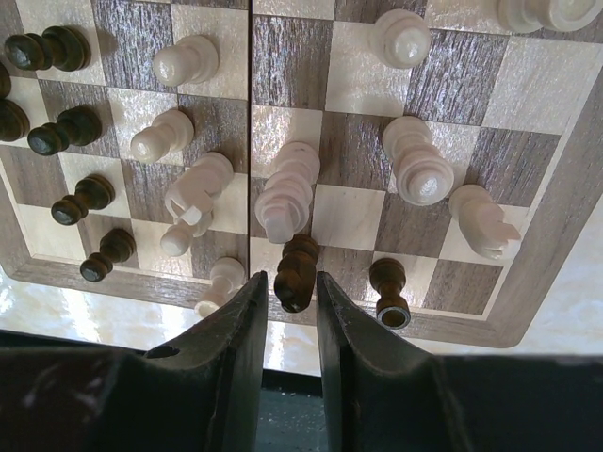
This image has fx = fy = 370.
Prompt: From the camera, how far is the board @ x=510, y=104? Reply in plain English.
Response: The camera is 13.3 cm from the board @ x=510, y=104.

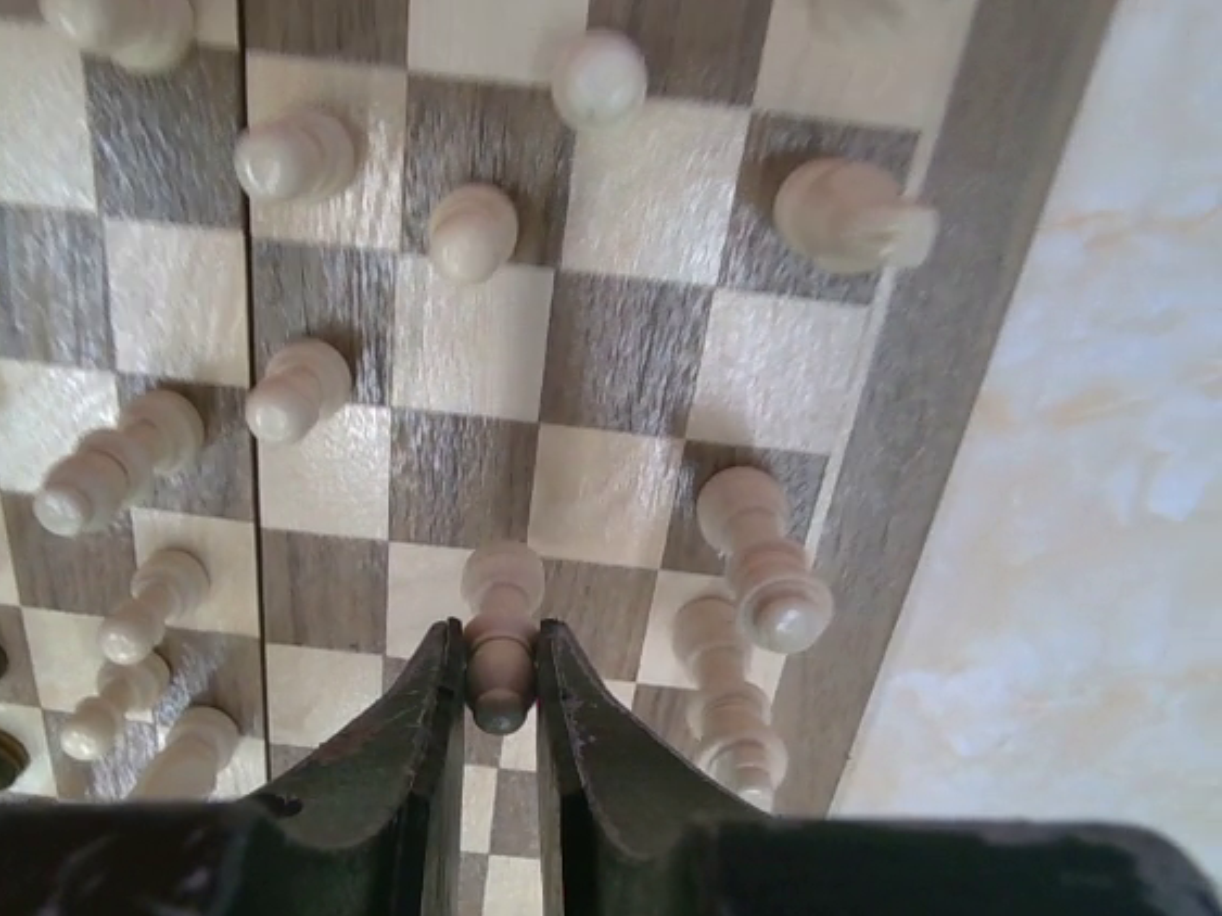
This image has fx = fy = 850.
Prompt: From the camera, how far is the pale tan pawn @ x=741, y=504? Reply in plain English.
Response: The camera is 16.5 cm from the pale tan pawn @ x=741, y=504.

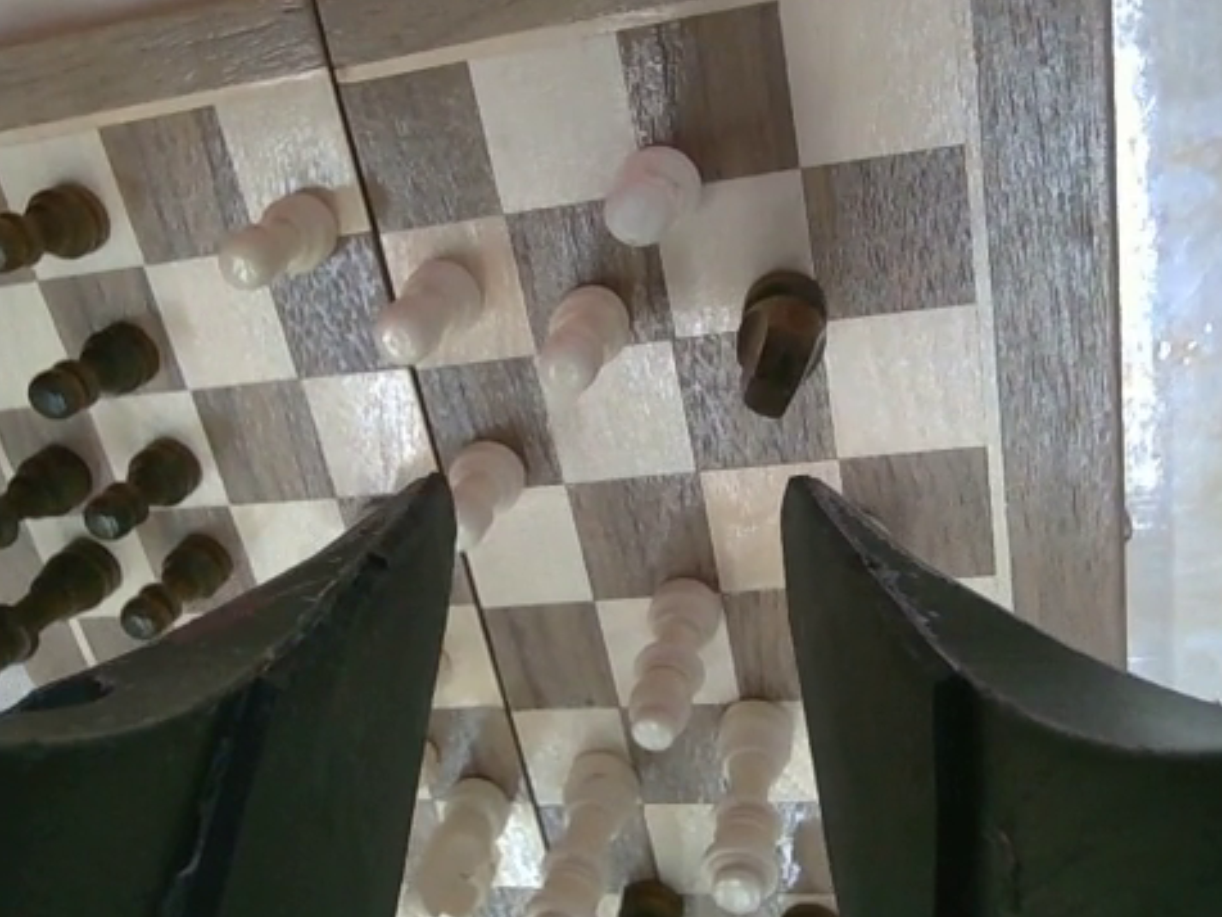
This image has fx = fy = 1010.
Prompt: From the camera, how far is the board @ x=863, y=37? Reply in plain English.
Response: The camera is 17.9 cm from the board @ x=863, y=37.

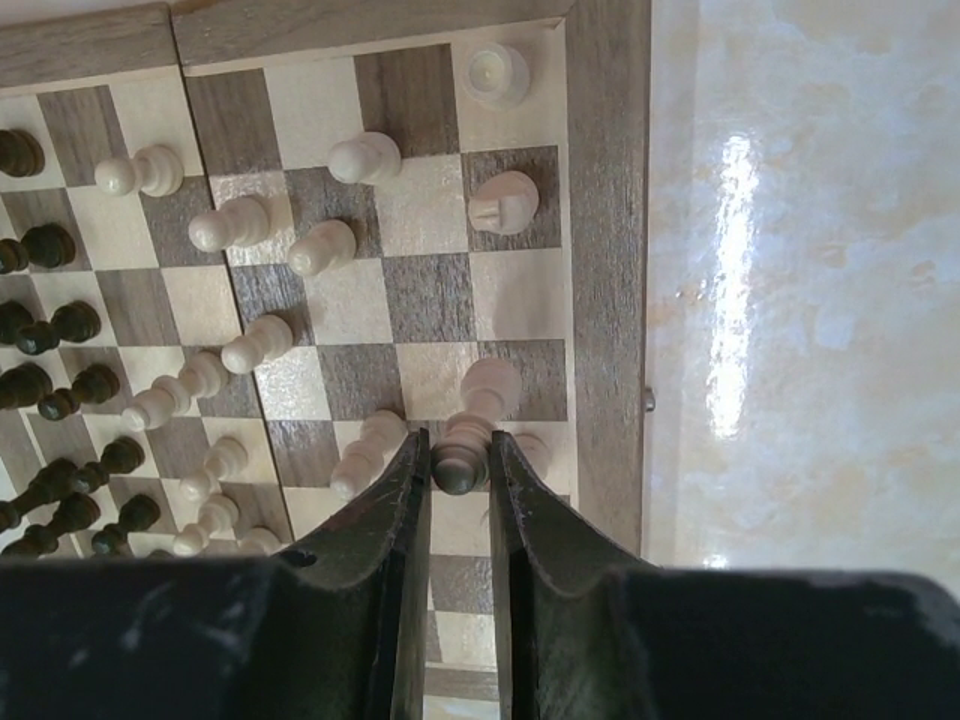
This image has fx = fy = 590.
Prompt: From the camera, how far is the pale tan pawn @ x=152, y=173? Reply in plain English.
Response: The camera is 18.7 cm from the pale tan pawn @ x=152, y=173.

